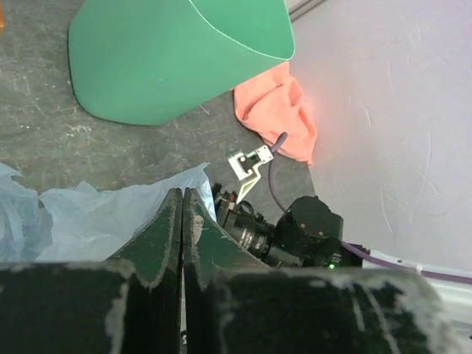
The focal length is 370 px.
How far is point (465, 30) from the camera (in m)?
0.75
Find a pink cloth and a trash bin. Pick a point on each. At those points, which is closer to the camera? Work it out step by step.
Pink cloth: pixel (270, 110), depth: about 81.9 cm
Trash bin: pixel (180, 27), depth: about 36.4 cm
Compare the depths: 36.4 < 81.9
Answer: trash bin
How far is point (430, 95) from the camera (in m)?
0.79
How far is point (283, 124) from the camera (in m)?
0.84
